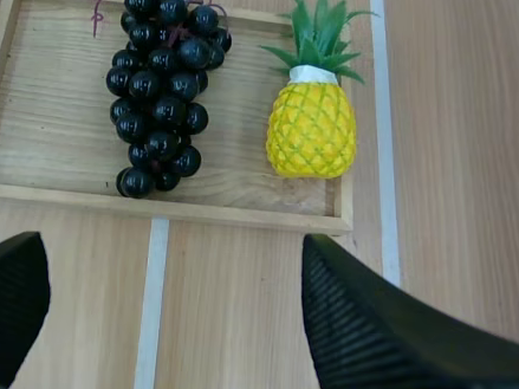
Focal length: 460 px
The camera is 32.4 centimetres above the tabletop.
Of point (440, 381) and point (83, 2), point (83, 2) is lower.
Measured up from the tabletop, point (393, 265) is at 0.0 centimetres.
